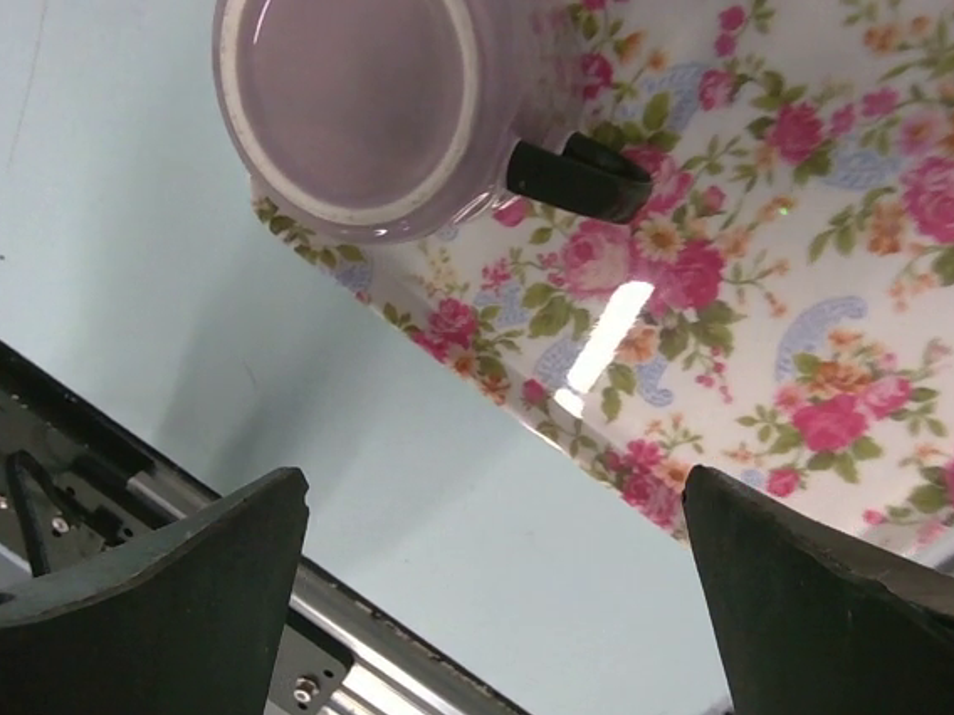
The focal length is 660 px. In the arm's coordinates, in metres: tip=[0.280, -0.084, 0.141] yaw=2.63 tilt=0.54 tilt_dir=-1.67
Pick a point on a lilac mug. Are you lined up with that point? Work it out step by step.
Lilac mug: at (385, 118)
Going straight down, the gripper lands at: (570, 330)
Offset right in the picture: about -0.036 m
Offset up in the picture: about 0.077 m
Picture right, in the arm's axes = (cos(yaw), sin(yaw)) = (cos(2.63), sin(2.63)) = (-0.872, 0.490)
Picture up, in the arm's axes = (-sin(yaw), cos(yaw)) = (-0.490, -0.872)
Move = offset right * picture right + offset up * picture up = -0.036 * (-0.872, 0.490) + 0.077 * (-0.490, -0.872) = (-0.006, -0.085) m
Goal = tip + move = (0.280, -0.084) + (-0.006, -0.085) = (0.274, -0.169) m
Distance to move = sqrt((-0.006)^2 + (-0.085)^2) = 0.085 m
Lined up (within 0.02 m)? 0.085 >= 0.02, so no
